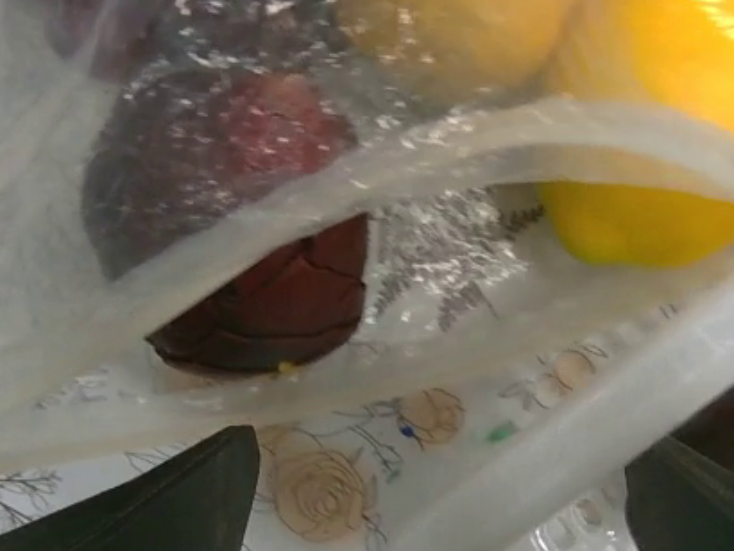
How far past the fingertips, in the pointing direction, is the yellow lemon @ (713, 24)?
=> 0.067 meters
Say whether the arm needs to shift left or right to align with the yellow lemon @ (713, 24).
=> Right
